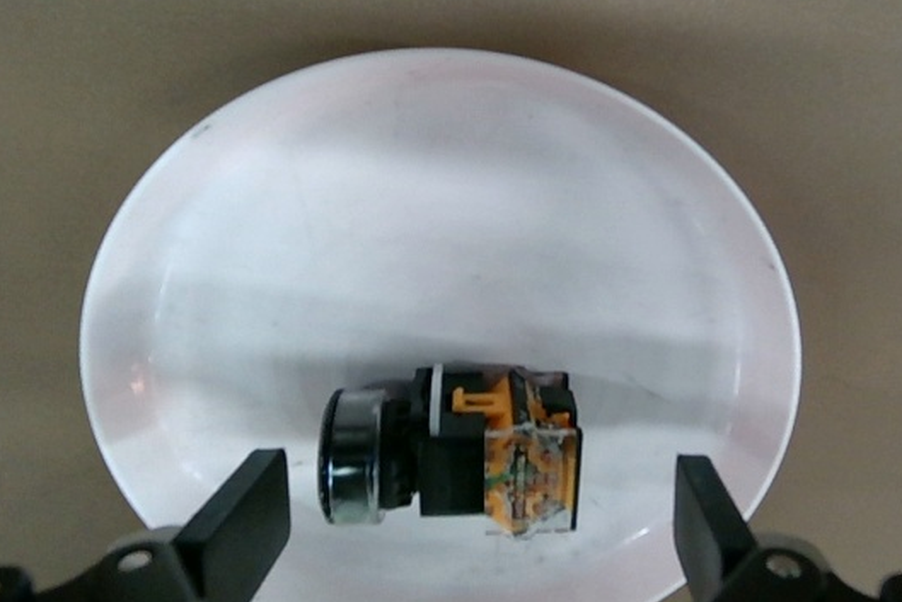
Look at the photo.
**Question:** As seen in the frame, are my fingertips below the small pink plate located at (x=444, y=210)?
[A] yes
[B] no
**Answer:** [A]

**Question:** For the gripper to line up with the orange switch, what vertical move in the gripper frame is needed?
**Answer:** Up by 0.5 cm

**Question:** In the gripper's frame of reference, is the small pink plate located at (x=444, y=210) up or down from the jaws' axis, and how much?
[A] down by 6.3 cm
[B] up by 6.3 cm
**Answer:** [B]

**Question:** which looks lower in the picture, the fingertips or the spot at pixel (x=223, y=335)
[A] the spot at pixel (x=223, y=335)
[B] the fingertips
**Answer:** [B]

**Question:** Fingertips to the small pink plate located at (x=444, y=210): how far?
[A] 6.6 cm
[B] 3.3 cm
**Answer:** [A]

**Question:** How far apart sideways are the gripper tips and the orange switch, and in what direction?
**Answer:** Left by 0.7 cm

